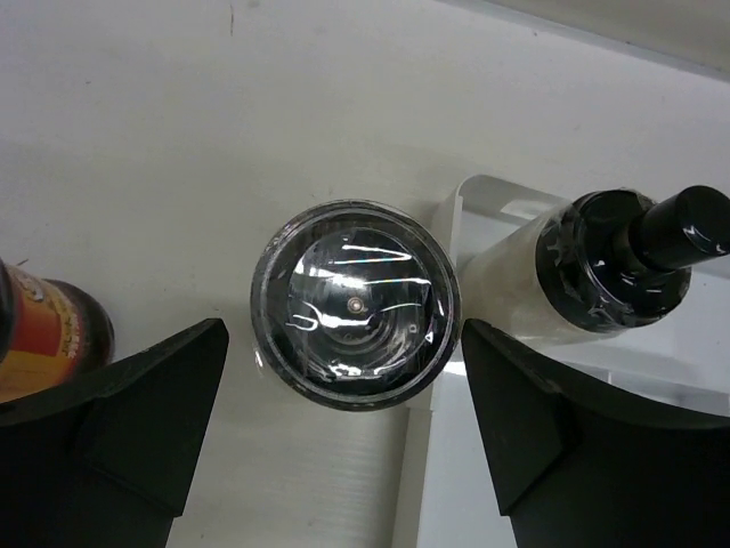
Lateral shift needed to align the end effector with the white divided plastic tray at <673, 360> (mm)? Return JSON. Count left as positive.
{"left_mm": -218}

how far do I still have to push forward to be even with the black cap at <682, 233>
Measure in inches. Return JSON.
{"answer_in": 0.8}

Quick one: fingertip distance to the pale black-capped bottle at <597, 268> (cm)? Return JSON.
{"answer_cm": 10.1}

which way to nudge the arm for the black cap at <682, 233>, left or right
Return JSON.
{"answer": "right"}

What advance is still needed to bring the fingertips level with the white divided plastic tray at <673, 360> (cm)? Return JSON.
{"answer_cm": 6.4}

